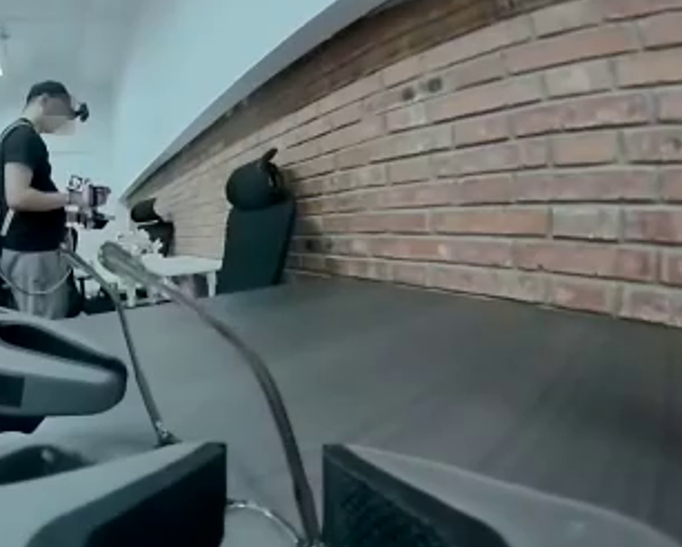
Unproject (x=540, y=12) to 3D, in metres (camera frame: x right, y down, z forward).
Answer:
(0.389, -0.469, 0.500)

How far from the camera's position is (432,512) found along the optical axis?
67 millimetres

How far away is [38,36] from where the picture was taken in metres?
2.111

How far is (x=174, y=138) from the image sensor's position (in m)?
1.614

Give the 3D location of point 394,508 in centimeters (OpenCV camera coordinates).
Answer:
(1.5, 5.6, 7.3)

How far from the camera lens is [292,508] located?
0.164 meters

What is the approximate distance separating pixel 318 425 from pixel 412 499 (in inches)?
7.46

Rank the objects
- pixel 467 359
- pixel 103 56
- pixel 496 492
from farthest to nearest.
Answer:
1. pixel 103 56
2. pixel 467 359
3. pixel 496 492

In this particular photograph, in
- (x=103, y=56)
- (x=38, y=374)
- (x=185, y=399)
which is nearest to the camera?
(x=38, y=374)

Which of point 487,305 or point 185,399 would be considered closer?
point 185,399

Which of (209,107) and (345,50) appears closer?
(345,50)

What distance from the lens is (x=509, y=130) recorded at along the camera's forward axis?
1.956 ft

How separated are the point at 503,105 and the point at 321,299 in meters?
0.525

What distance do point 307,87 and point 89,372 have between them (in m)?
1.068

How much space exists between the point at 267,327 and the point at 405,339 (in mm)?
203

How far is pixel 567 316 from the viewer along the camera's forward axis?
515 mm

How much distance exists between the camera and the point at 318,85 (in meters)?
0.956

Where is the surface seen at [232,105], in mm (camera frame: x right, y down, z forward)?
(-441, -722, 1283)

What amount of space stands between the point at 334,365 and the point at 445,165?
0.532m

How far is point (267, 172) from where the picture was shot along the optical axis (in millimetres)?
1011

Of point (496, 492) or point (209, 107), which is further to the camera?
point (209, 107)

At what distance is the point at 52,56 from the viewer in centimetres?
249.3

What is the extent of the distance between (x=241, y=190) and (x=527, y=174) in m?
0.879
